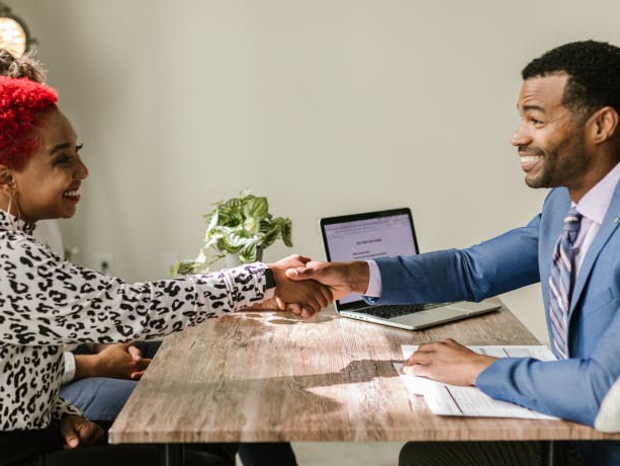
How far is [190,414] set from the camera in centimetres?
139

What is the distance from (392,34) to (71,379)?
228cm

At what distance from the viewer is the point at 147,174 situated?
3871 mm

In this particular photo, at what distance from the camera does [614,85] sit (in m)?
1.61

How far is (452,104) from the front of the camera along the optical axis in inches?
149

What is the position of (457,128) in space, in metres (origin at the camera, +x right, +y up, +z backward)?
(0.68, 0.48, -3.80)

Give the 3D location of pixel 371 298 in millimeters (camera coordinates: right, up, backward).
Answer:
(150, -159, -2001)

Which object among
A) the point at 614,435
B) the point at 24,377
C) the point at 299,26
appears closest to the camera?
the point at 614,435

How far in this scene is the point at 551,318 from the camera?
179cm

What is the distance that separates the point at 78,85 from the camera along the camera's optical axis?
380 cm

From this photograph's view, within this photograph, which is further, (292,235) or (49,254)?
(292,235)

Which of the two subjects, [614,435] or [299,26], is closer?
[614,435]

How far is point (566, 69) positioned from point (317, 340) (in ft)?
2.60

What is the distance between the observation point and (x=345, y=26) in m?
3.74

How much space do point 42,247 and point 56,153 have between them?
8.2 inches

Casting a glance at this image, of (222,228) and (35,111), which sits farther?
(222,228)

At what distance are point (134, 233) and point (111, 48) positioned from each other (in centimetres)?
86

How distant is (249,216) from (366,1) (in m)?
1.77

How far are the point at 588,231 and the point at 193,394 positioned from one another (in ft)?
2.86

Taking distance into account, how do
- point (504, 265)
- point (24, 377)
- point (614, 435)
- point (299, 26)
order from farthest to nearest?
1. point (299, 26)
2. point (504, 265)
3. point (24, 377)
4. point (614, 435)

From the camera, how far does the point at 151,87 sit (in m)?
3.81

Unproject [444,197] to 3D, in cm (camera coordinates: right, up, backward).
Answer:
(63, 17, -386)

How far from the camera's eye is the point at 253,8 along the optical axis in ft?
12.3
